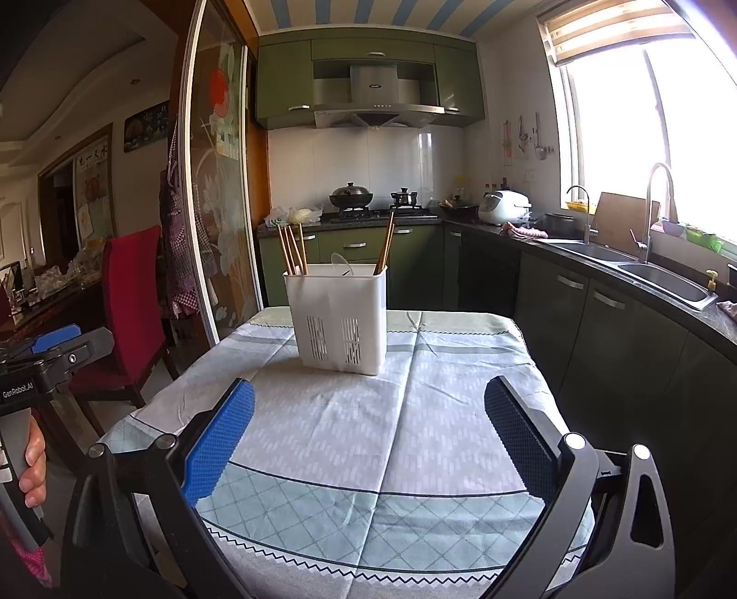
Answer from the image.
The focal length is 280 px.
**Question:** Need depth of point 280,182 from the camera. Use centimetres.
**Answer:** about 211.6 cm

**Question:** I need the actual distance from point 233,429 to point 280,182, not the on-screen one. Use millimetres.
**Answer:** about 2371 mm

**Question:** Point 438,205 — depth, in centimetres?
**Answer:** about 224.2 cm

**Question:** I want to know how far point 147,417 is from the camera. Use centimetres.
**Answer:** about 31.0 cm

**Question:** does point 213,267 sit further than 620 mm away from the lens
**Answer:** yes

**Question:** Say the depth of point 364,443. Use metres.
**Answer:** about 0.297 m

